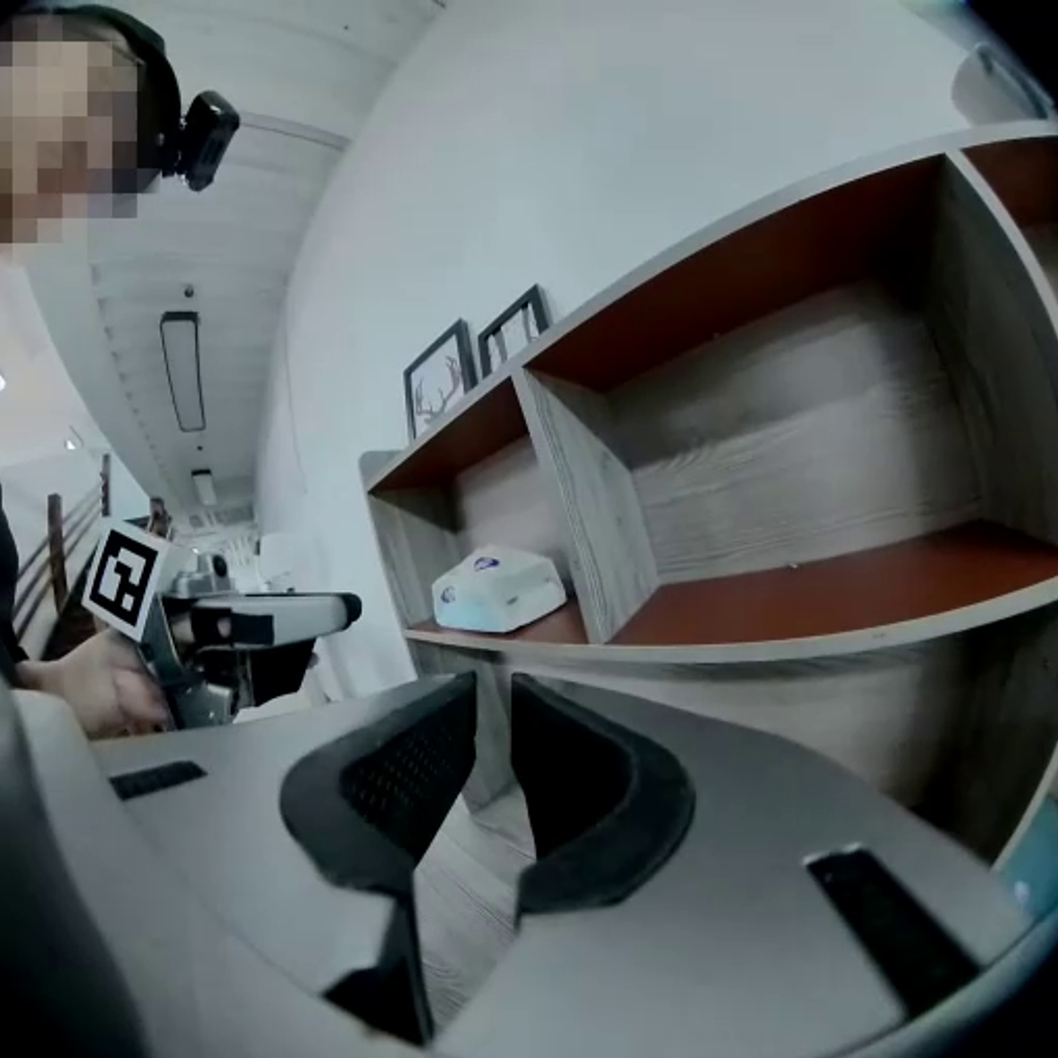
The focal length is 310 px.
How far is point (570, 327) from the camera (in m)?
0.18
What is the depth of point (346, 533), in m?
0.91
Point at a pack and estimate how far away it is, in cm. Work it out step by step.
Position in the image: (501, 593)
Edge pixels: (499, 545), (499, 632)
Span in pixels = 632 - 545 = 87 px
Actual span ≈ 8.7 cm
Depth = focal length × actual span / span in pixels = 310 × 8.7 / 87 = 31.0 cm
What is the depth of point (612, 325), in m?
0.18
